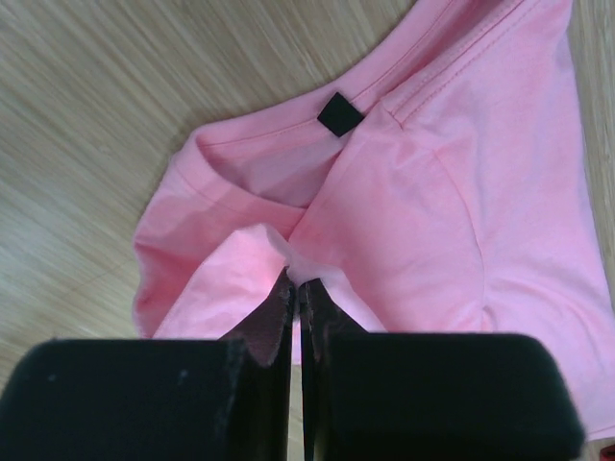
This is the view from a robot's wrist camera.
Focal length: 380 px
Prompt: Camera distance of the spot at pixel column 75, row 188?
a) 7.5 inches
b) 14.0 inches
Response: a

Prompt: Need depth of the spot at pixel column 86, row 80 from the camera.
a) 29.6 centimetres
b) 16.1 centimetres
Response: b

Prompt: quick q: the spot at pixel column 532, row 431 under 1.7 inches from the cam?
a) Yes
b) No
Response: a

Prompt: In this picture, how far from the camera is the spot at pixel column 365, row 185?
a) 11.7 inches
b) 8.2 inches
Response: b

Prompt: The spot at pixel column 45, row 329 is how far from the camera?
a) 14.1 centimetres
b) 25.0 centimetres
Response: b

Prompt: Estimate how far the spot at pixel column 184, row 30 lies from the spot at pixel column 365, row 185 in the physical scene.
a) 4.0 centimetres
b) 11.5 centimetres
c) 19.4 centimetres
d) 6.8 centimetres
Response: b

